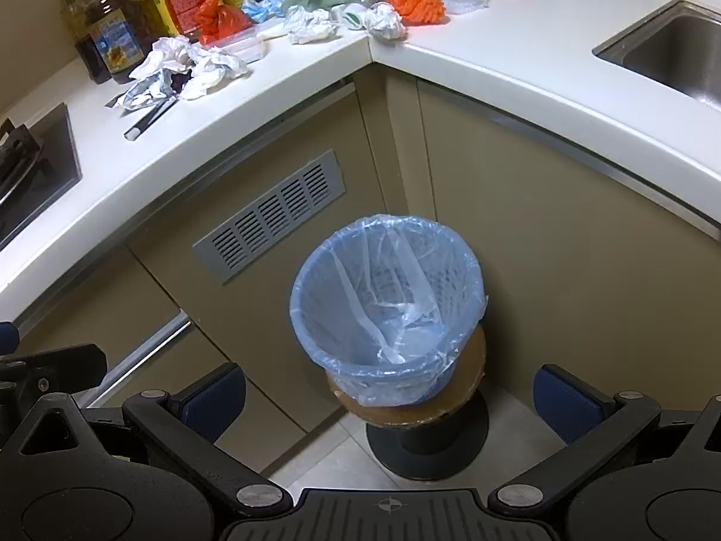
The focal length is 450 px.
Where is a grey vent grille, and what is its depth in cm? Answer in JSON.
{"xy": [279, 210], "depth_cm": 58.5}
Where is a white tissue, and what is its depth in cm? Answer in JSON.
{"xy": [306, 25], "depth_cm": 49.6}
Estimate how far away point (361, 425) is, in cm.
107.4
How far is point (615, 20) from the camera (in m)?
0.455
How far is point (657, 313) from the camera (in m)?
0.418
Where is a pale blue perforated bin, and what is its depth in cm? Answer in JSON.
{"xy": [388, 301], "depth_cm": 71.5}
